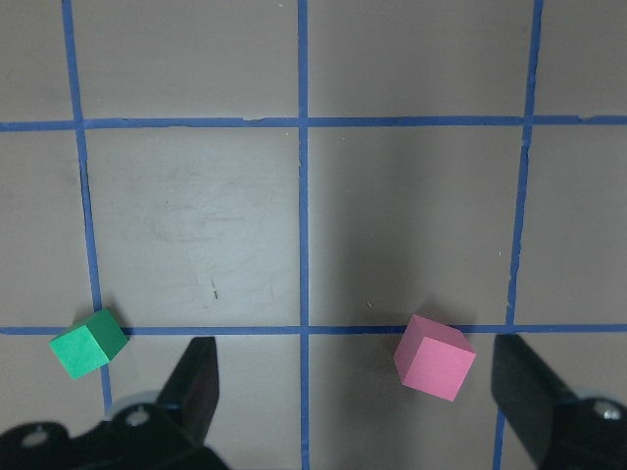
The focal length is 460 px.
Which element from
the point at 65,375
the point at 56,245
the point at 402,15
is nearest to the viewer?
the point at 402,15

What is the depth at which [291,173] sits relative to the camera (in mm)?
490

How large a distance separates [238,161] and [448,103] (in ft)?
0.746

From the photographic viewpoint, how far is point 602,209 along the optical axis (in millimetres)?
499

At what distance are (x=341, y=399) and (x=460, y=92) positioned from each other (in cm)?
37.1

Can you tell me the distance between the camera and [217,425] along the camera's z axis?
21.82 inches

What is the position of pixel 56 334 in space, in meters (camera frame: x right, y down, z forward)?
(-0.307, 0.117, 0.528)

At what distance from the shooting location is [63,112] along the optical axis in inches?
18.73

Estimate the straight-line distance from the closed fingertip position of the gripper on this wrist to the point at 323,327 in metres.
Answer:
0.374

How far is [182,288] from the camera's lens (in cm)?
51.7

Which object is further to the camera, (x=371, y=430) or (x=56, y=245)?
(x=371, y=430)

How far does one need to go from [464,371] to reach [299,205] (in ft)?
0.806

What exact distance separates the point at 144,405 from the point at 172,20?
1.467ft

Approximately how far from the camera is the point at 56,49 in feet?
1.519

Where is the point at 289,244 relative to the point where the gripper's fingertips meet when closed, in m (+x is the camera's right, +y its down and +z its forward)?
(-0.047, -0.027, 0.347)

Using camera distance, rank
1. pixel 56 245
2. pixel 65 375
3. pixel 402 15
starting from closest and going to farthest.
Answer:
pixel 402 15
pixel 56 245
pixel 65 375

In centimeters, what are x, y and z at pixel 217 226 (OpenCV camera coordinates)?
(-11.3, -0.7, 50.2)

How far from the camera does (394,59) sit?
465mm

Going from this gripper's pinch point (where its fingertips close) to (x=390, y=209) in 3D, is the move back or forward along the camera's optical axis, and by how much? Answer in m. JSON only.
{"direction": "forward", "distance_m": 0.339}

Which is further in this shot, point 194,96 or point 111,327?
point 111,327

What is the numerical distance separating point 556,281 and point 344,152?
281 millimetres

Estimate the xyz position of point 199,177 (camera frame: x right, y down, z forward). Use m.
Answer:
(-0.131, -0.060, 0.490)

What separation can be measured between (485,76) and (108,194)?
1.366 ft

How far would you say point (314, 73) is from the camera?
0.468 meters

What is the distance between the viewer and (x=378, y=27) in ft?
1.507

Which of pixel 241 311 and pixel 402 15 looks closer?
pixel 402 15

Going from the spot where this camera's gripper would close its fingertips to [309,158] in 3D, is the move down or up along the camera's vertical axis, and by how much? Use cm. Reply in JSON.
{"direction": "up", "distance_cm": 11.9}
